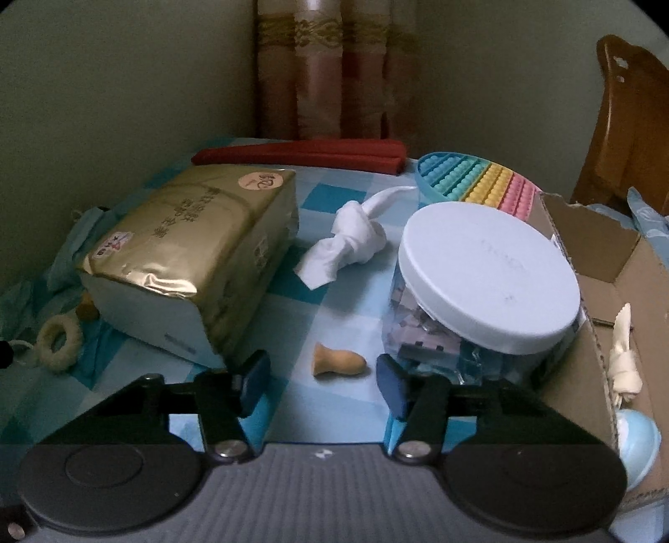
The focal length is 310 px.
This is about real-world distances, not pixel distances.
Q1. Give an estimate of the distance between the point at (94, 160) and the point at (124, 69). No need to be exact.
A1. 4 in

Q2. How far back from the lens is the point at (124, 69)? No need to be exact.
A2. 9 in

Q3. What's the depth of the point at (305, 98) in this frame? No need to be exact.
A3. 17 in

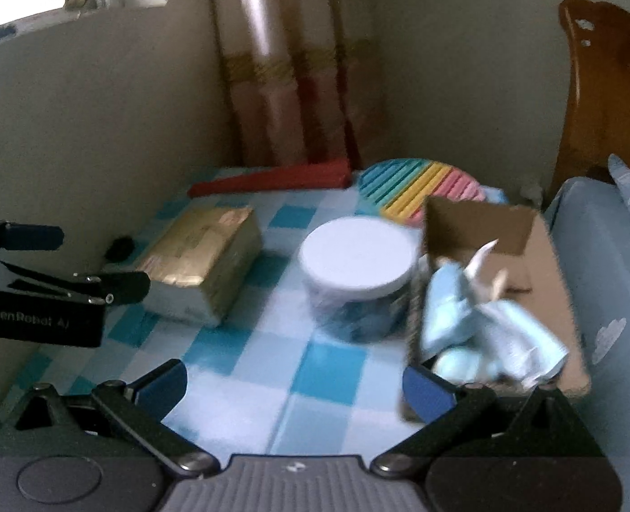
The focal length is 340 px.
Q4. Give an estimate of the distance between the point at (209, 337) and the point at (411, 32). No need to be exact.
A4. 42 in

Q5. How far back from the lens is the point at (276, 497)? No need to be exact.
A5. 2 in

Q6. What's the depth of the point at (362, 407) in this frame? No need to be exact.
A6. 9 in

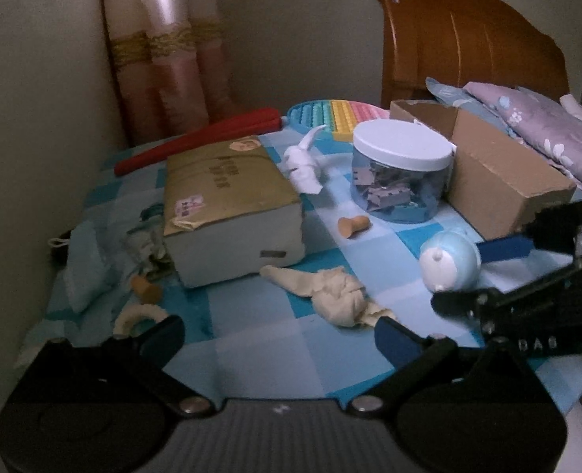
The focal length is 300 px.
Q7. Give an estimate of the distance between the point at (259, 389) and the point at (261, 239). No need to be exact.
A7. 4 in

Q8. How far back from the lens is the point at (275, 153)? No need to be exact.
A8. 15 in

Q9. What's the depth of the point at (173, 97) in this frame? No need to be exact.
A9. 19 in

